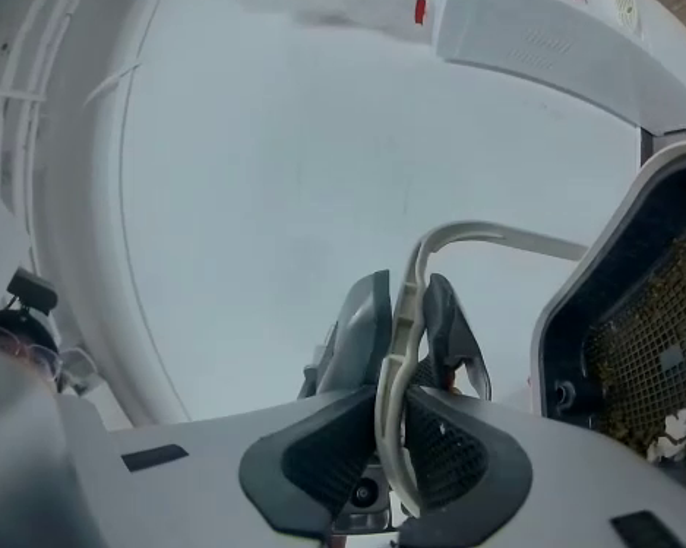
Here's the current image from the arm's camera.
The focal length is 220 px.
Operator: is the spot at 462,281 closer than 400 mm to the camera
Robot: no
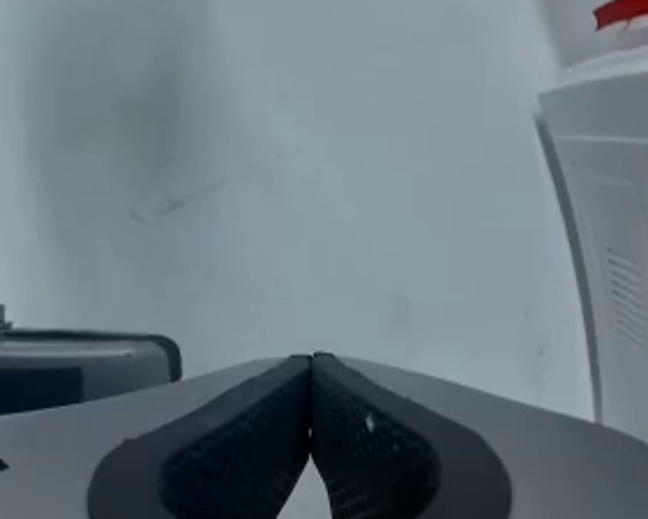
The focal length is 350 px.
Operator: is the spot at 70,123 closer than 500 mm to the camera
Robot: yes
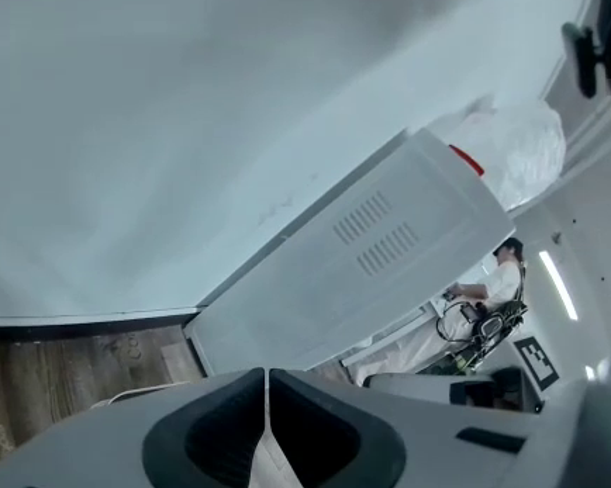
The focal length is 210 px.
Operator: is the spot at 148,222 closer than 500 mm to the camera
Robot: yes
